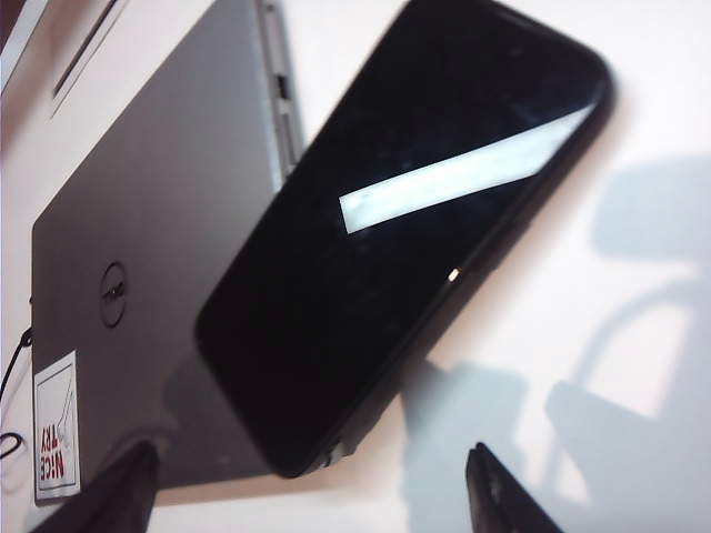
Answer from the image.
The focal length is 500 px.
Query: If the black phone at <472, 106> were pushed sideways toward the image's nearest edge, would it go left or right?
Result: Right
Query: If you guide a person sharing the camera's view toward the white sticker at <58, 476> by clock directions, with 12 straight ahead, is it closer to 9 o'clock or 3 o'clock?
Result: 9 o'clock
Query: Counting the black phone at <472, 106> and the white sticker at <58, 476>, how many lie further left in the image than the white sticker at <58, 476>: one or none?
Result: None
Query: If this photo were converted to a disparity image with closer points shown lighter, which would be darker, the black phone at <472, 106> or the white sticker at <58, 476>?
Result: The white sticker
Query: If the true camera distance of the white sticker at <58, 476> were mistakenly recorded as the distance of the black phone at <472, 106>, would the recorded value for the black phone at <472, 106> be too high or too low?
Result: Too high
